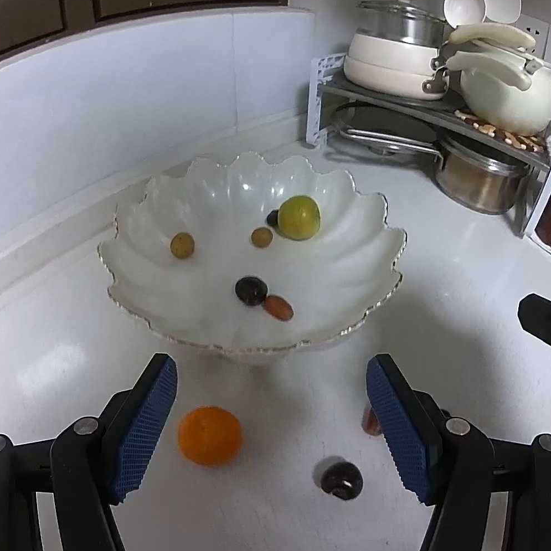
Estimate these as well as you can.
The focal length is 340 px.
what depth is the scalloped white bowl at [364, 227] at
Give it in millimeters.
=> 350
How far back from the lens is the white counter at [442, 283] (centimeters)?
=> 34.8
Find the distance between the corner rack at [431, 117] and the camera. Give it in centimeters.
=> 40.0
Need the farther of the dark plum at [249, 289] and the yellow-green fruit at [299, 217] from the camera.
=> yellow-green fruit
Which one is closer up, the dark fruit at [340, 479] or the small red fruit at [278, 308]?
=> dark fruit
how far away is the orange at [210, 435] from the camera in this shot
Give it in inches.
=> 8.0
